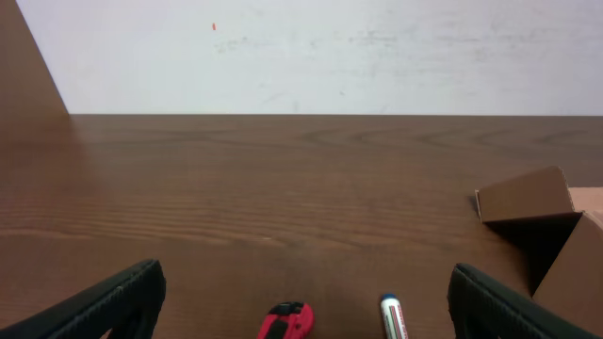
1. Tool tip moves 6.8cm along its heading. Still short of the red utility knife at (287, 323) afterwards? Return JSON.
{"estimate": true}
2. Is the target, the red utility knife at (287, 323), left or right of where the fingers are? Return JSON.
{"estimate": "left"}
